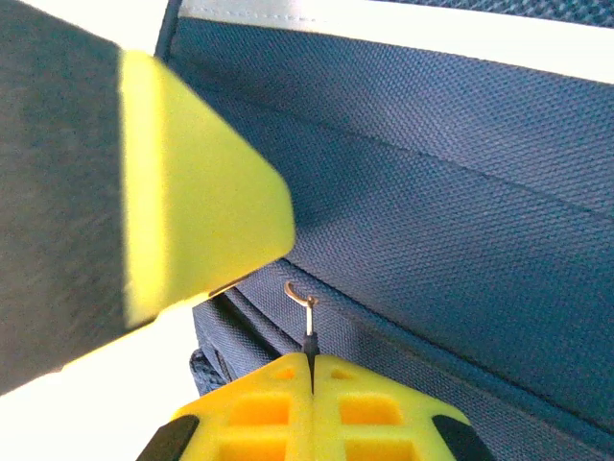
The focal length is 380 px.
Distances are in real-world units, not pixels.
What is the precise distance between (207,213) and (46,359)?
0.079ft

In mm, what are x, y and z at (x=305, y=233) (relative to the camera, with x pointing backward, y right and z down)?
(-99, -1, 0)

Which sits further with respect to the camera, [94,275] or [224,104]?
[224,104]

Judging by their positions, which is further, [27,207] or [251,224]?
[251,224]

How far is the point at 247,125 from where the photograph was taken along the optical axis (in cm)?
10.8

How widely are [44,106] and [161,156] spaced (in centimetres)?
1.3

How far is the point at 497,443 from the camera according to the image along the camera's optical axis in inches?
3.22

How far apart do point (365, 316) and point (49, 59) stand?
7.9 cm

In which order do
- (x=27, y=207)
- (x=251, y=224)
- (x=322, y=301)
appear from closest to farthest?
(x=27, y=207)
(x=251, y=224)
(x=322, y=301)

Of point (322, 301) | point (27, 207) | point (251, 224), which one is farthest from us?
point (322, 301)

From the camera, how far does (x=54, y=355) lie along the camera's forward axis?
1.55 inches

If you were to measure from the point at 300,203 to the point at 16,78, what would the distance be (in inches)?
2.57

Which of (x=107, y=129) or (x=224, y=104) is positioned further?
(x=224, y=104)

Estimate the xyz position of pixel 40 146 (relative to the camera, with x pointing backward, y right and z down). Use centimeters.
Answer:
(-4.1, -3.0, -1.0)

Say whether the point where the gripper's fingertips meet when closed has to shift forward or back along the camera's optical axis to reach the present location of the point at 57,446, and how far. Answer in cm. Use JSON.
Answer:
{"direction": "forward", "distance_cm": 15.8}

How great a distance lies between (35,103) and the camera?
0.135 feet

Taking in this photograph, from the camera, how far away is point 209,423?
0.201 feet

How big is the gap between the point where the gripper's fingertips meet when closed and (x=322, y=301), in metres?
0.02

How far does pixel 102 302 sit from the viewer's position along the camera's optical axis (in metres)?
0.04

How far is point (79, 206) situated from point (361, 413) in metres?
0.06

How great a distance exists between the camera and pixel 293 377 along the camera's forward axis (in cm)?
7.8

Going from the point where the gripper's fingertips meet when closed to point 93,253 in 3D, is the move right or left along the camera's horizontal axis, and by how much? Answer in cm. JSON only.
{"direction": "left", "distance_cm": 2.5}

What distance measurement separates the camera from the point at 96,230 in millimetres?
41

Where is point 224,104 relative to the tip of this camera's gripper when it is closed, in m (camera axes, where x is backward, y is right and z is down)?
(-0.020, -0.027, -0.074)

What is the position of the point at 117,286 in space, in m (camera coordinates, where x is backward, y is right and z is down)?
(-0.041, -0.021, 0.006)

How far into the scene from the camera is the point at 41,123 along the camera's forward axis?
0.04m
